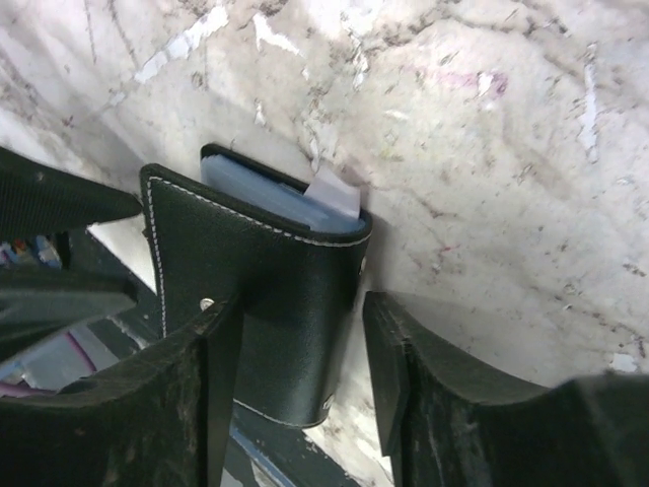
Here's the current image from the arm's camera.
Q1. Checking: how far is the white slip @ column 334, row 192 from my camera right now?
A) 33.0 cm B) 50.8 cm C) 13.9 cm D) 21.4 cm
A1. C

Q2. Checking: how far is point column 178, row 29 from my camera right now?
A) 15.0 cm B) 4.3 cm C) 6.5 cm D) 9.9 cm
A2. A

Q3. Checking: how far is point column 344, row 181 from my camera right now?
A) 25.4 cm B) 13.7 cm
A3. B

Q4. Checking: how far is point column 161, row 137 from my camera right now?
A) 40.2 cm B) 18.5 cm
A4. B

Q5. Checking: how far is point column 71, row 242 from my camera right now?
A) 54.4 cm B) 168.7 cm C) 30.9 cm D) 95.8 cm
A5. C

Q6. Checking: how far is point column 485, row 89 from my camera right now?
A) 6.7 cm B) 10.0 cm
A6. B

